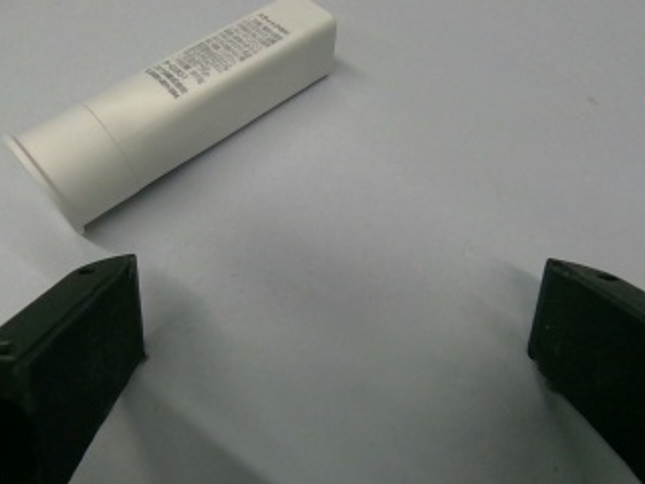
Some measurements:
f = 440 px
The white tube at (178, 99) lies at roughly 102 mm from the camera.
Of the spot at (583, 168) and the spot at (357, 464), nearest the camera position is the spot at (357, 464).
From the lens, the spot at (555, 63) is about 148 mm away.
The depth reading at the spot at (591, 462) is 92 mm.
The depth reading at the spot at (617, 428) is 69 mm.
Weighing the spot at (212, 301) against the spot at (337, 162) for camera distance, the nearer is the spot at (212, 301).
